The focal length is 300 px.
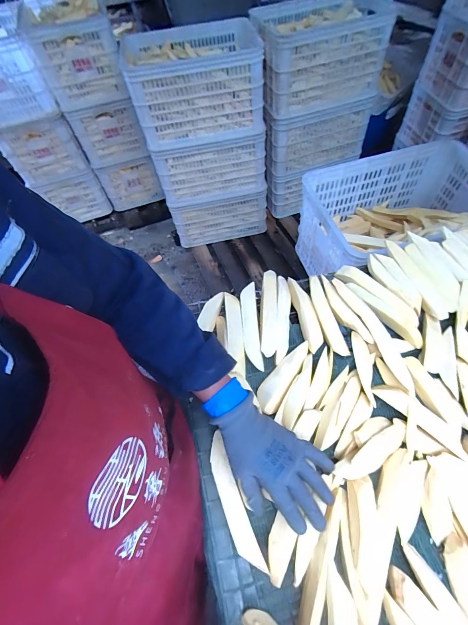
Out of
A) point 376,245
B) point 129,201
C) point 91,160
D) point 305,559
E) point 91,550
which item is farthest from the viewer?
point 129,201

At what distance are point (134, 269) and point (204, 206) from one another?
4.230 ft

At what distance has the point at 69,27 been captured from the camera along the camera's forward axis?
130.8 cm

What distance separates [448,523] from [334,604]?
0.626 ft

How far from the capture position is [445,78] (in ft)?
4.262

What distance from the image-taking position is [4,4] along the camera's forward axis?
4.788 feet

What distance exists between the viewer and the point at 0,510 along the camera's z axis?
11.6 centimetres

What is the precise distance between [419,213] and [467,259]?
1.265 feet

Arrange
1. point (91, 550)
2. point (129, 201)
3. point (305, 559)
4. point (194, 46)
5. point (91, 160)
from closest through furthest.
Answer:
point (91, 550) < point (305, 559) < point (194, 46) < point (91, 160) < point (129, 201)

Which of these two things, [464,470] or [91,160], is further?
[91,160]

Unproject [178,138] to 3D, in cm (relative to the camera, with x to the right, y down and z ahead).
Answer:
(-22.6, -72.4, 129.6)

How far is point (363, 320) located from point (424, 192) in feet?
2.401

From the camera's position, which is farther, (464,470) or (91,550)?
(464,470)

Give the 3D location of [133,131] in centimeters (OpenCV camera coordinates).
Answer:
(-51.3, -92.4, 160.5)

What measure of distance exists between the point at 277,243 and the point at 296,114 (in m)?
0.606

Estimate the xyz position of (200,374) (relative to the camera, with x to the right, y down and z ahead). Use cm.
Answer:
(-4.1, 7.8, 37.8)

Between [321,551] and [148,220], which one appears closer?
[321,551]

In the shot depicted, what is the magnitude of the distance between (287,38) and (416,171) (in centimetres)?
67.8

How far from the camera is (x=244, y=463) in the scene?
0.380 metres

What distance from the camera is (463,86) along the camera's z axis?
4.133 ft

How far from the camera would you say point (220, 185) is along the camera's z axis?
1.498 m

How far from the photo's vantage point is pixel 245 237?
1758 millimetres

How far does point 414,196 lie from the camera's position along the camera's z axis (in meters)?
1.030
